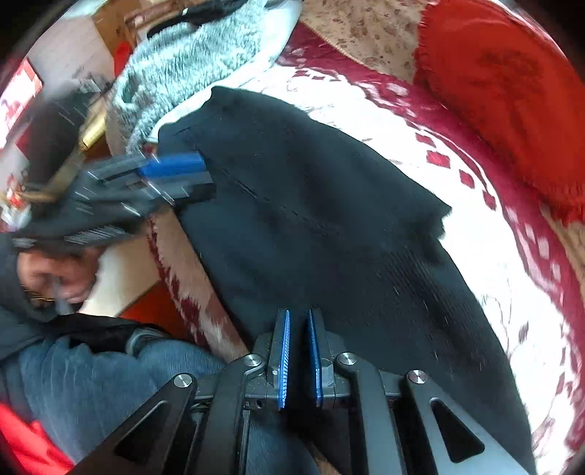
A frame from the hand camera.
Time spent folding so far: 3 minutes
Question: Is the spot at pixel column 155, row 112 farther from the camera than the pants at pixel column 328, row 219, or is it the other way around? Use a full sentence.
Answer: Measured from the camera, the farther of the spot at pixel column 155, row 112 and the pants at pixel column 328, row 219 is the spot at pixel column 155, row 112.

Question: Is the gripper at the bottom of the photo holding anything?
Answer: No, it doesn't appear to be

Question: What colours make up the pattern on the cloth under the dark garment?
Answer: Red and white

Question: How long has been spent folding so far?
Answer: 3 minutes

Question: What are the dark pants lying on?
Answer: A red and white patterned cloth

